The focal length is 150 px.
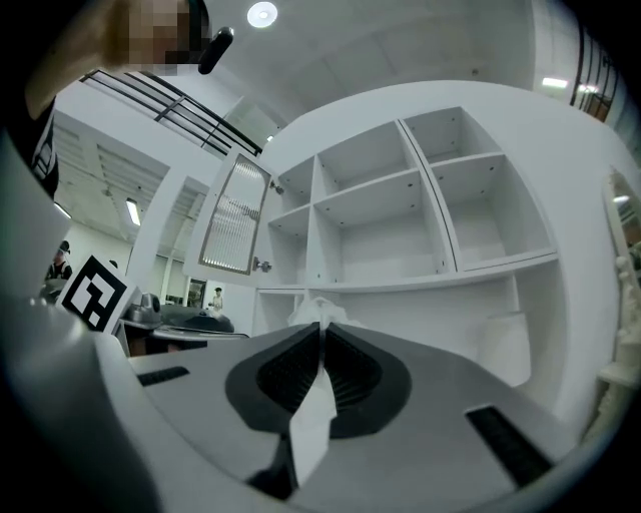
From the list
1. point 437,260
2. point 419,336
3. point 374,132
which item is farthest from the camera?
point 374,132

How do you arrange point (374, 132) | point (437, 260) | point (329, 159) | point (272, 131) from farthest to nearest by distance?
point (272, 131) → point (329, 159) → point (374, 132) → point (437, 260)

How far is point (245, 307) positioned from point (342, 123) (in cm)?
179.6

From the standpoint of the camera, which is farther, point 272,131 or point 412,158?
point 272,131

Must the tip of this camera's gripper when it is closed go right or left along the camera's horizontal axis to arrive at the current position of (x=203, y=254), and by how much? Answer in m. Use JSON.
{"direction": "left", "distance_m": 0.409}

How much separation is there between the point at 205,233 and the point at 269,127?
4036 millimetres

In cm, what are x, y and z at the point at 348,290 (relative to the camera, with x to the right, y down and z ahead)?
(7.9, 11.6, 47.0)

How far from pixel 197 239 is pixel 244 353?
1.834 feet

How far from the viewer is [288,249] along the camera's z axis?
807mm

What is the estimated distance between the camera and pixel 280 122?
284.2cm

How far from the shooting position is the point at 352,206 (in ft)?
1.869

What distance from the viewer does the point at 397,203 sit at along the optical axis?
528mm

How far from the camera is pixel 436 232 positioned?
36.3 cm

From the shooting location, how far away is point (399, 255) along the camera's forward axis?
1.846ft

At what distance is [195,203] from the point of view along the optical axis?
1794 mm

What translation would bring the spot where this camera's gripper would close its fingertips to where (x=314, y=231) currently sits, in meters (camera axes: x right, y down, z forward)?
(-0.023, -0.134, 0.446)

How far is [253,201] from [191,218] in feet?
8.291

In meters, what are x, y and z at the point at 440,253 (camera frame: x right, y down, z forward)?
(0.318, 0.001, 0.351)

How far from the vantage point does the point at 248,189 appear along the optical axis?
640mm

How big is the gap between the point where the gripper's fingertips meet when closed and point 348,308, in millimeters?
557

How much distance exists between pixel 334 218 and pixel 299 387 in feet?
2.085

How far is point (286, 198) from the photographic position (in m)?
0.851

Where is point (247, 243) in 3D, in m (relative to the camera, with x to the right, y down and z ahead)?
(-0.322, -0.042, 0.607)

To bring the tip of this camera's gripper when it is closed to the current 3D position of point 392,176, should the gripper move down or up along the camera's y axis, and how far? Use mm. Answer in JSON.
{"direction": "up", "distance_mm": 288}

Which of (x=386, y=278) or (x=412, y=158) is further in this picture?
(x=386, y=278)

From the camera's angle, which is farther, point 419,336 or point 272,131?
point 272,131

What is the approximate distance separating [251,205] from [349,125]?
3.490ft
